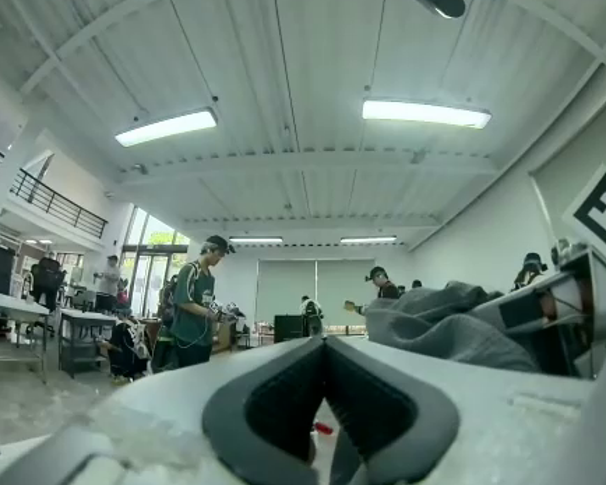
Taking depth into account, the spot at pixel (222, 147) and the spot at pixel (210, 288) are 1.59 m apart.
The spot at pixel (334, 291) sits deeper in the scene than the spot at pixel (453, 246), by 1.08 m.
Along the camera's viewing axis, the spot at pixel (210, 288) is 1.74 m out.
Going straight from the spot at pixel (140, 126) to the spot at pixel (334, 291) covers 4.26 m.
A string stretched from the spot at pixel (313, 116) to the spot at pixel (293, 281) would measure 3.50 m.
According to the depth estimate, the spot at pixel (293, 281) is 4.63 m from the camera.
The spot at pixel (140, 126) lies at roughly 1.51 m from the camera.
